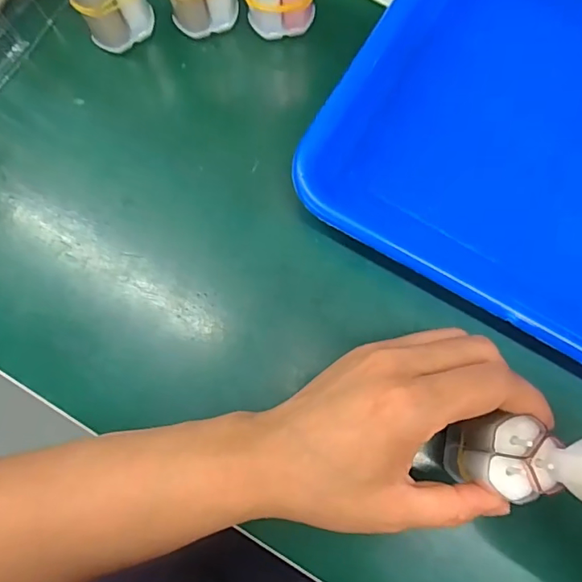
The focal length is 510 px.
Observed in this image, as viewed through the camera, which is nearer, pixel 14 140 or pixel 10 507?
pixel 10 507

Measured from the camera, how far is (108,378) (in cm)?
27.6

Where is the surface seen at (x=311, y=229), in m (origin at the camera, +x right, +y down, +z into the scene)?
(0.012, -0.033, 0.289)

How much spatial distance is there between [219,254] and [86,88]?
0.132 meters

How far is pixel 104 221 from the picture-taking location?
303 millimetres

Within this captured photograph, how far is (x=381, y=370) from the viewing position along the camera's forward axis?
7.86 inches

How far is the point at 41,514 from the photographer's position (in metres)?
0.215

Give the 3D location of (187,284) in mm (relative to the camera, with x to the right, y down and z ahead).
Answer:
(-57, -2, 288)

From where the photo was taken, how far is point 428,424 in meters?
0.184

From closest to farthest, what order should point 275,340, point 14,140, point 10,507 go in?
1. point 10,507
2. point 275,340
3. point 14,140

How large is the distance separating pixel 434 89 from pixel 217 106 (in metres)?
0.125

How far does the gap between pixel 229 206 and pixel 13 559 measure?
199 mm

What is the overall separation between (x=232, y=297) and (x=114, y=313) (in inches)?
2.55

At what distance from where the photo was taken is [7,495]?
0.218m

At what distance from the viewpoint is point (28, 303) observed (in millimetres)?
292

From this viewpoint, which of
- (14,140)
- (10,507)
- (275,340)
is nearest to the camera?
(10,507)

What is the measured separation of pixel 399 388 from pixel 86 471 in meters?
0.143

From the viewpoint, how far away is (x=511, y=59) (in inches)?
11.84

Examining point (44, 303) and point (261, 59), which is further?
point (261, 59)

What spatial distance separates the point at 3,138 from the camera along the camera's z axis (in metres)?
0.314

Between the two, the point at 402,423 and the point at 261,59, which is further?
the point at 261,59

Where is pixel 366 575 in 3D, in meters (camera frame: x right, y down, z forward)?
(0.039, 0.146, 0.248)

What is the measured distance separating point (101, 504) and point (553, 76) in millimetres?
327
